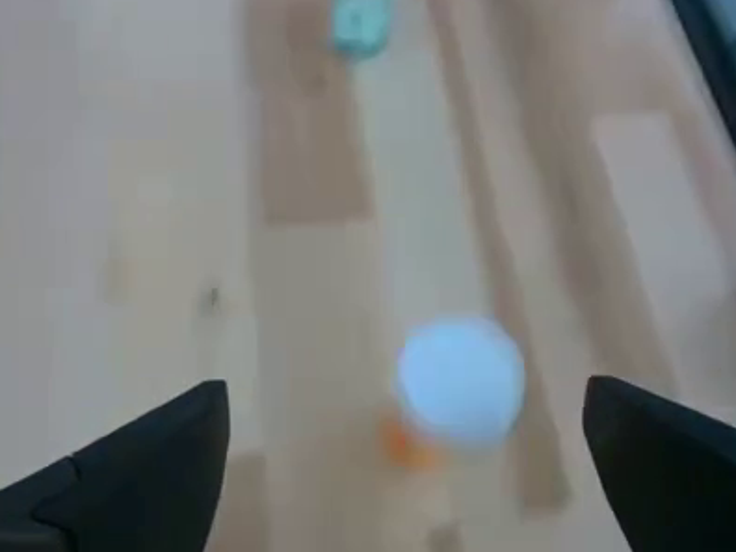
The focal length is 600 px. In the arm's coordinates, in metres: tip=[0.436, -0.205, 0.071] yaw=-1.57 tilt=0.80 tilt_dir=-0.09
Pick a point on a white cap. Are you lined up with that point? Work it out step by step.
White cap: at (460, 357)
Where the gripper would land, going straight down: (398, 422)
Offset right in the image ≈ 0.013 m
Offset up in the image ≈ 0.012 m
Image right, in the arm's axes = (cos(yaw), sin(yaw)) = (cos(-1.57), sin(-1.57)) = (0.001, -1.000)
Image up, in the arm's axes = (-sin(yaw), cos(yaw)) = (1.000, 0.001)
Move = offset right * image right + offset up * image up = 0.013 * (0.001, -1.000) + 0.012 * (1.000, 0.001) = (0.012, -0.013) m
Goal = tip + move = (0.436, -0.205) + (0.012, -0.013) = (0.448, -0.218) m
Length of the move = sqrt(0.012^2 + (-0.013)^2) = 0.018 m
Lined up (within 0.02 m)? 0.018 < 0.02, so yes
